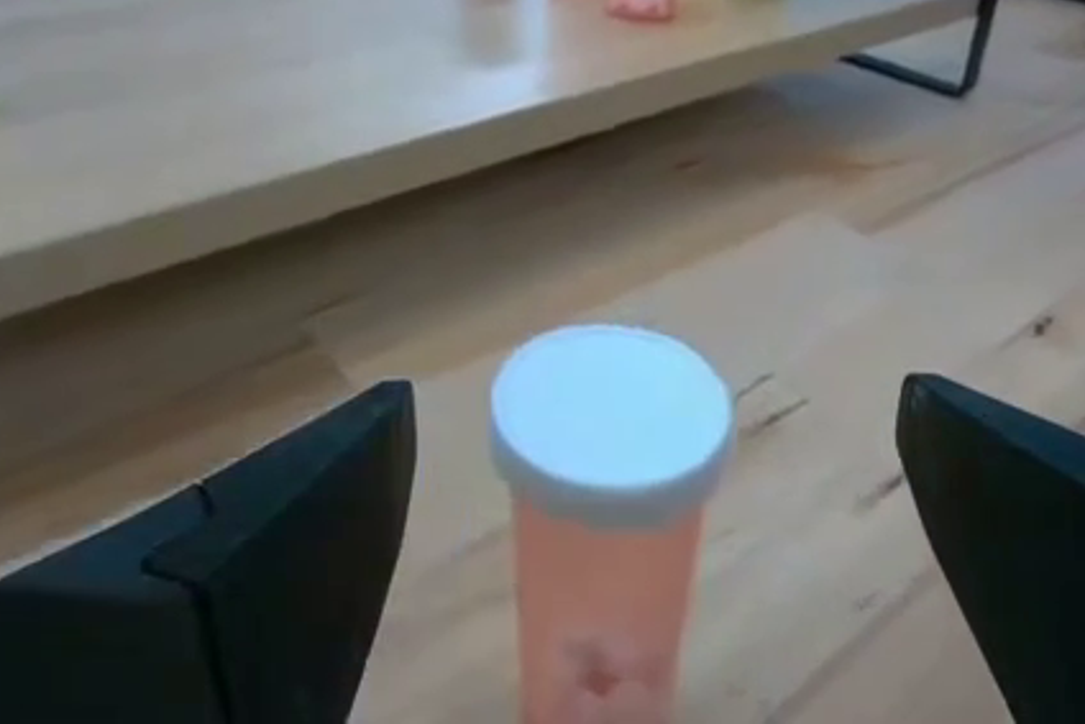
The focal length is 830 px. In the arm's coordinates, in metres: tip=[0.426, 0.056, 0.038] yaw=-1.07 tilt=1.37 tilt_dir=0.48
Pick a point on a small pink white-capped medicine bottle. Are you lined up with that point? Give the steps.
Small pink white-capped medicine bottle: pixel (610, 395)
Spot straight below the gripper: (658, 416)
Gap right in the picture ≈ -0.008 m
Gap up in the picture ≈ -0.012 m (measured in the arm's xy plane; from this camera angle, the point appears above the landing spot)
Picture right, in the arm's axes = (cos(yaw), sin(yaw)) = (cos(-1.07), sin(-1.07)) = (0.480, -0.877)
Picture up, in the arm's axes = (-sin(yaw), cos(yaw)) = (0.877, 0.480)
Move = gap right · picture right + gap up · picture up = -0.008 · (0.480, -0.877) + (-0.012) · (0.877, 0.480) = (-0.014, 0.001) m
Goal = tip + move = (0.426, 0.056) + (-0.014, 0.001) = (0.412, 0.057) m
Length of the move = √((-0.014)² + 0.001²) = 0.014 m
Lined up (within 0.02 m)? 0.014 < 0.02, so yes
